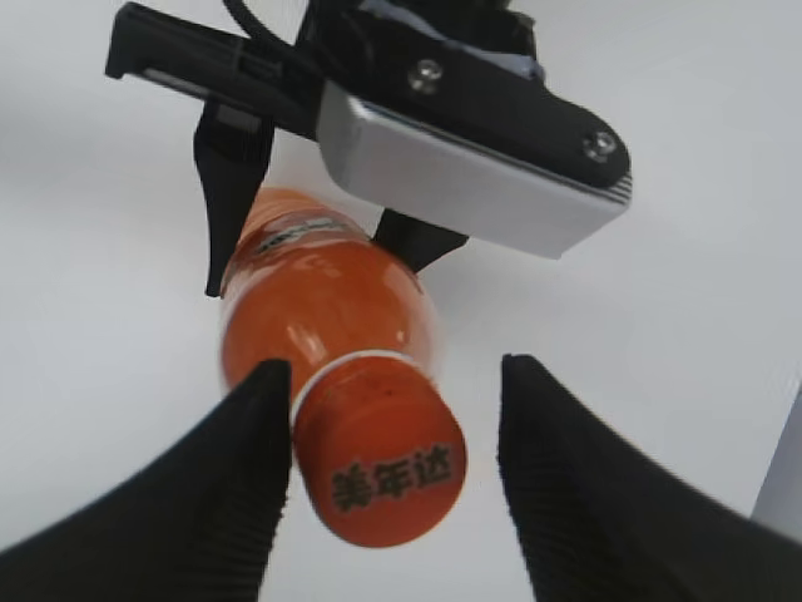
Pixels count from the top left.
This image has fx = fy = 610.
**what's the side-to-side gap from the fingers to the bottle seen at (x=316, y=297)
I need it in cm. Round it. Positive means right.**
-2

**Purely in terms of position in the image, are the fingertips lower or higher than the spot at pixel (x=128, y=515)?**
higher

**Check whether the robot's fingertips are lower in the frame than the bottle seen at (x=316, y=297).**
yep

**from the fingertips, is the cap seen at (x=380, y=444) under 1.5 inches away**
yep

